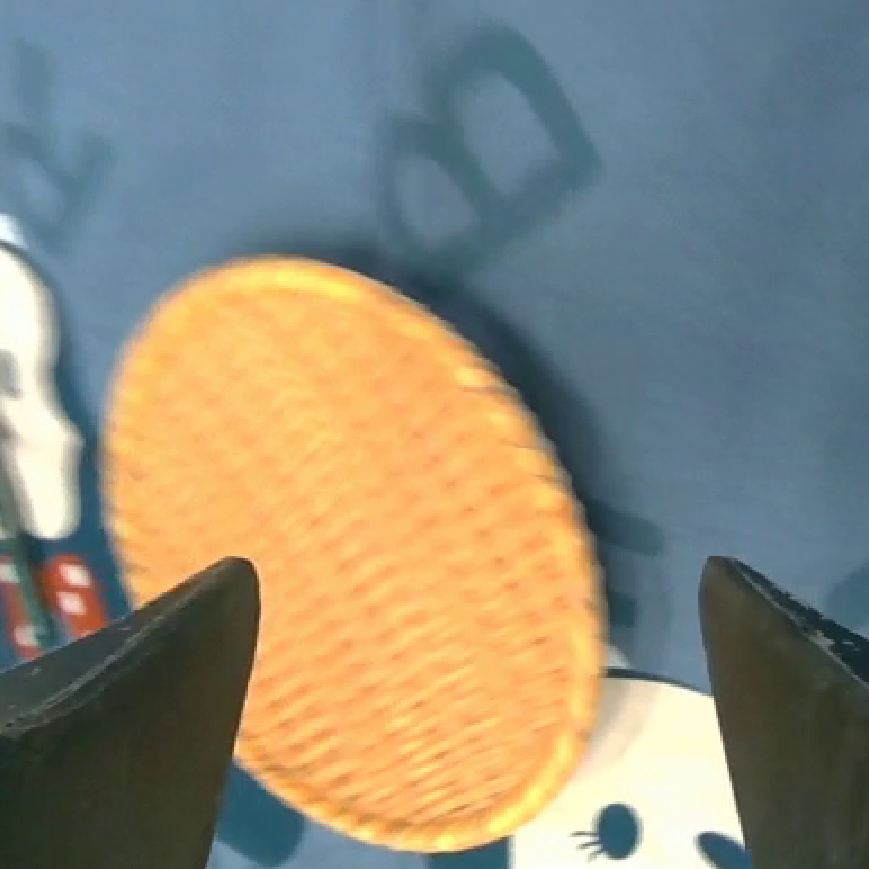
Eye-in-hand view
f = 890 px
Toward the blue cartoon-print cloth placemat at (818,205), the wicker coaster at (302,426) must move in the image in this vertical direction: up.
Horizontally in the image, the wicker coaster at (302,426) is, relative to the blue cartoon-print cloth placemat at (818,205), to the left.
the blue cartoon-print cloth placemat at (818,205) is the destination; in depth from the camera, the wicker coaster at (302,426) goes closer
